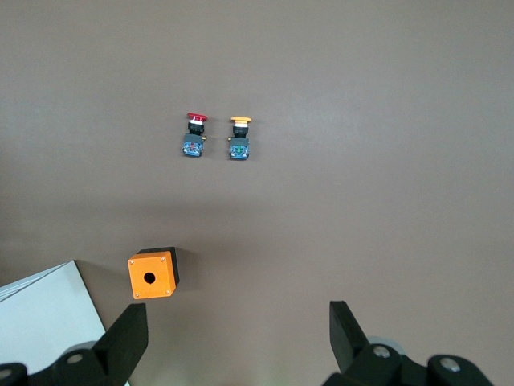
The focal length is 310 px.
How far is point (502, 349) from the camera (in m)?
0.651
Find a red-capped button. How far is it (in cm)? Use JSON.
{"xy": [195, 117], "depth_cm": 56.8}
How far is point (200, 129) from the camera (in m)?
0.574
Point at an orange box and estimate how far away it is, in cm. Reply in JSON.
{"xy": [152, 267], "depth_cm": 56.8}
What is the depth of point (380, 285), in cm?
63.6
